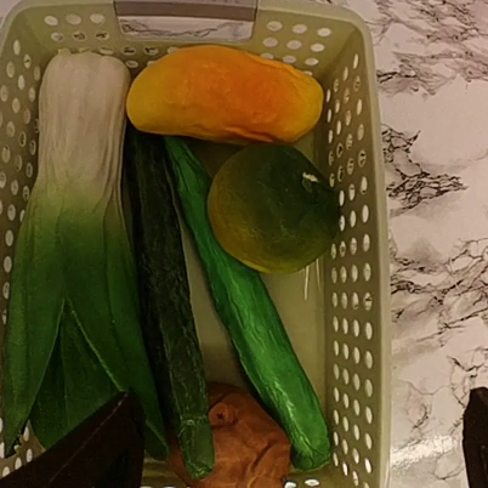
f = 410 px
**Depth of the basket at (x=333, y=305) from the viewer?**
About 0.246 m.

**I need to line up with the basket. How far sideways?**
Estimate: 0.019 m right.

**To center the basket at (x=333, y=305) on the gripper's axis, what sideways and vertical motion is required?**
Shift 0.019 m right and 0.071 m down.

